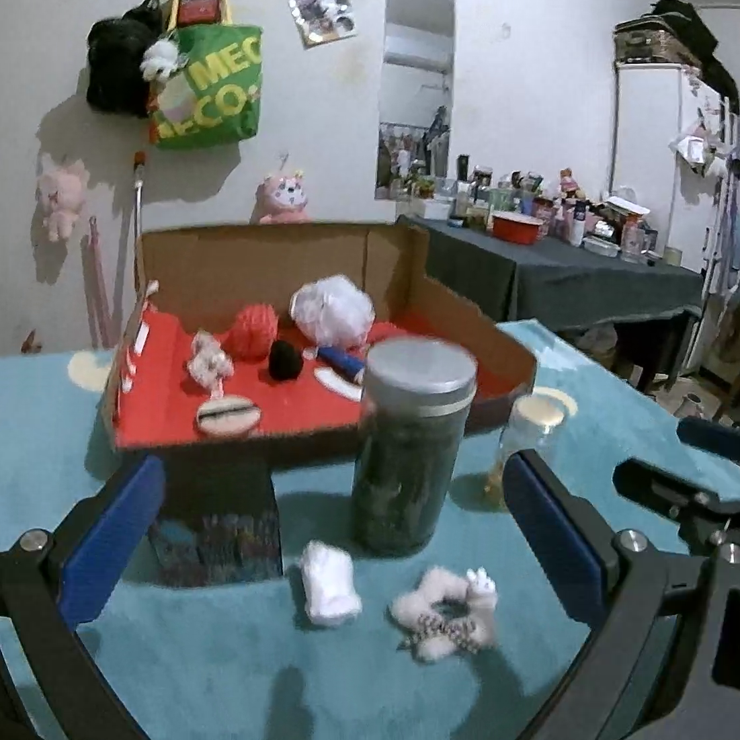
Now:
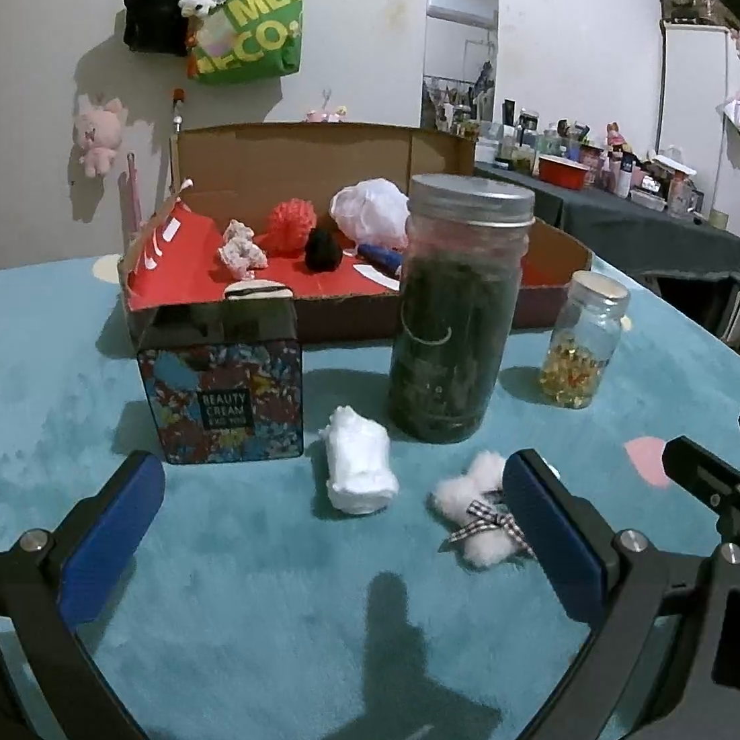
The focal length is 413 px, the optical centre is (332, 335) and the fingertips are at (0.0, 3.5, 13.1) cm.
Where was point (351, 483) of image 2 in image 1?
[325, 609]
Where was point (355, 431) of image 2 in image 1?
[325, 563]
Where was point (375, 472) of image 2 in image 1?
[343, 597]
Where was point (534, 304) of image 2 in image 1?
[484, 412]
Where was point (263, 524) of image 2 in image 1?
[256, 637]
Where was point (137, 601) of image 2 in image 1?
[166, 700]
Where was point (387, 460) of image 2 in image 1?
[352, 583]
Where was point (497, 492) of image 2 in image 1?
[441, 601]
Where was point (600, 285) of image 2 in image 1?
[538, 411]
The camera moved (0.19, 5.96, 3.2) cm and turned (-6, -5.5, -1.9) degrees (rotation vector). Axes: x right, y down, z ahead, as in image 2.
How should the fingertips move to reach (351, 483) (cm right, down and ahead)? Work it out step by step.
Same point in image 1: (325, 609)
Lens distortion: too large to triangulate
Estimated depth ≈ 15.7 cm
Right of the camera ≈ 0.8 cm
Down from the camera ≈ 5.9 cm
From the fingertips = (right, down, depth) - fingertips = (0.8, 5.9, 15.7) - (0.0, 3.5, 13.1) = (0.8, 2.4, 2.6) cm
Would closing now pinch that exact spot? no
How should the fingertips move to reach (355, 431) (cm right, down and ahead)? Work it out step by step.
Same point in image 1: (325, 563)
Lens distortion: too large to triangulate
Estimated depth ≈ 18.1 cm
Right of the camera = (x - centre x) · depth / focal length = (355 - 332) · 18.1 / 413 = 1.0 cm
Down from the camera = (y - centre y) · depth / focal length = (431 - 335) · 18.1 / 413 = 4.2 cm
From the fingertips = (right, down, depth) - fingertips = (1.0, 4.2, 18.1) - (0.0, 3.5, 13.1) = (1.0, 0.7, 5.0) cm
Would closing now pinch that exact spot? no
